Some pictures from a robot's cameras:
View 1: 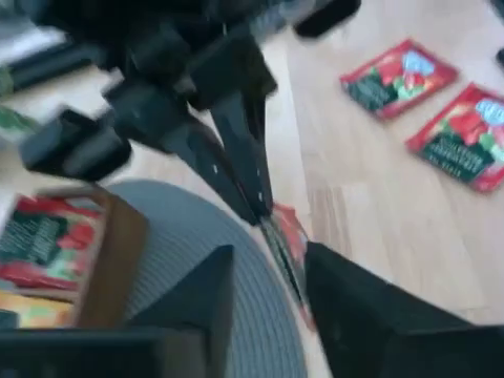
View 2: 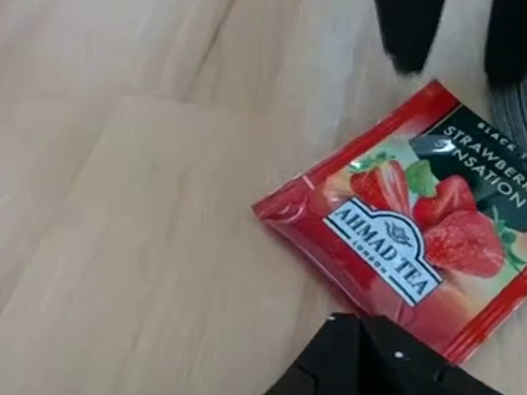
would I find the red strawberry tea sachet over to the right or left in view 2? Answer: Right.
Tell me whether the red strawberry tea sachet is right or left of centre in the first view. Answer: Left.
